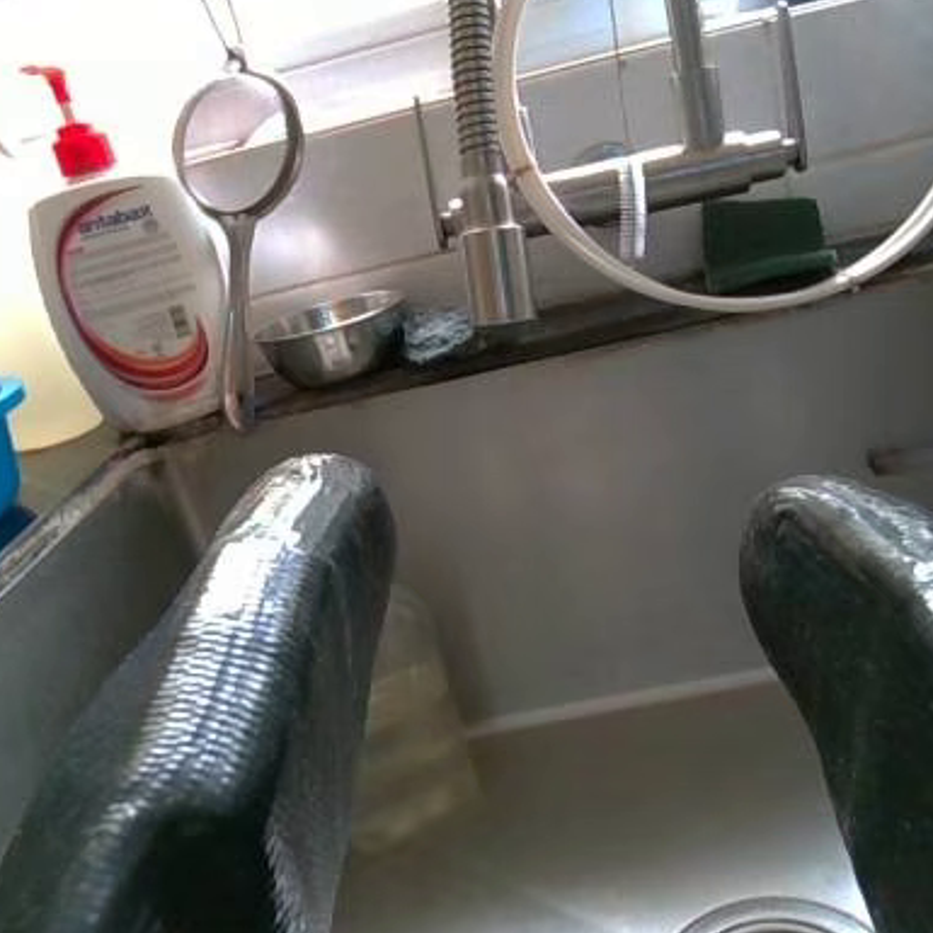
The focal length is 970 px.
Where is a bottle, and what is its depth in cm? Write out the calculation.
Position in the image: (127, 260)
Edge pixels: (62, 71), (179, 423)
Apparent size = sqrt((179 - 62)^2 + (423 - 71)^2) = 371 px
True size: about 18.8 cm
Depth = focal length * true size / apparent size = 970 * 18.8 / 371 = 49.2 cm
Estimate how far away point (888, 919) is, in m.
0.075
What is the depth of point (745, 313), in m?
0.492
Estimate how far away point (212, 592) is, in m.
0.068
